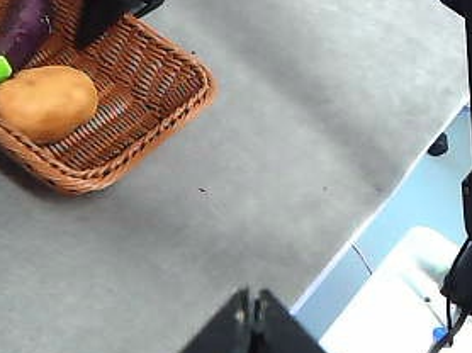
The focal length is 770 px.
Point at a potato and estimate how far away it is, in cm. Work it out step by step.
Location: (44, 100)
Edges: (10, 125), (85, 75)
Apparent size = √((85 − 10)² + (125 − 75)²) = 90 px
Actual size ≈ 7.8 cm
Depth = focal length × actual size / apparent size = 770 × 7.8 / 90 = 66.7 cm
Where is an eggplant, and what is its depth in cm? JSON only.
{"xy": [26, 24], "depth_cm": 68.3}
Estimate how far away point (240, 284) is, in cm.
62.8
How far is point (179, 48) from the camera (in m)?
0.696
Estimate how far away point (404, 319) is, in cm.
65.5
